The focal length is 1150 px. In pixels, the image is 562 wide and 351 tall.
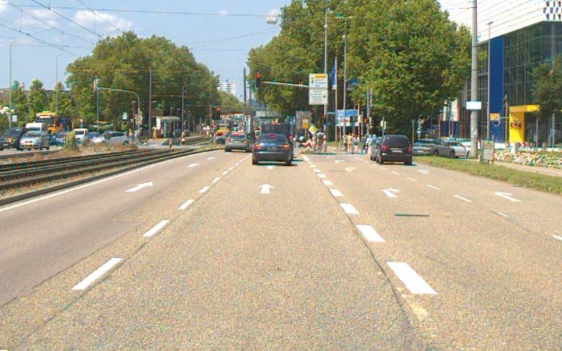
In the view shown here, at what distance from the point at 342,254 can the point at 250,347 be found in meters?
6.52

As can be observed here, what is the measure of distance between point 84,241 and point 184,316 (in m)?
6.54

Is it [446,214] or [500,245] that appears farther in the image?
[446,214]

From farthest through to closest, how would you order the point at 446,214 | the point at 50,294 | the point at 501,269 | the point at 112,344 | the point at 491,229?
the point at 446,214
the point at 491,229
the point at 501,269
the point at 50,294
the point at 112,344

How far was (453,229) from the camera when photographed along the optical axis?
19302mm

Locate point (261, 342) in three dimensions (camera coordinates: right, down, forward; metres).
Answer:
(-0.14, 1.16, 8.48)

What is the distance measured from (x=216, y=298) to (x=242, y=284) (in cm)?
99

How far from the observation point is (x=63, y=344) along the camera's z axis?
330 inches

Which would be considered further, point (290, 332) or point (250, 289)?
point (250, 289)

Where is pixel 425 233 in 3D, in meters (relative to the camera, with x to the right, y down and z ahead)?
(2.31, 0.88, 18.43)

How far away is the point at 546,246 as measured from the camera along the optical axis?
1679 cm

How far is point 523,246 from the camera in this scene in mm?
16761

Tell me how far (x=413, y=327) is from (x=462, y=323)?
1.52ft

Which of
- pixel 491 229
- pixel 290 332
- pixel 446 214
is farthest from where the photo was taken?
pixel 446 214

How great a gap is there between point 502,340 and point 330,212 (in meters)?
14.0

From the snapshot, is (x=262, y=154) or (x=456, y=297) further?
(x=262, y=154)

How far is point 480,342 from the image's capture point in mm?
8562

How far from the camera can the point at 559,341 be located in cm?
871

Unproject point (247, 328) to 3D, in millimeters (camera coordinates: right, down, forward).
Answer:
(-264, 1141, 9098)

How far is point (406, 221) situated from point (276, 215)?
95.1 inches

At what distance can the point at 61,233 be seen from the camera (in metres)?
17.2

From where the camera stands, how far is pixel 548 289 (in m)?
11.7

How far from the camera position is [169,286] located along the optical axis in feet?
37.7
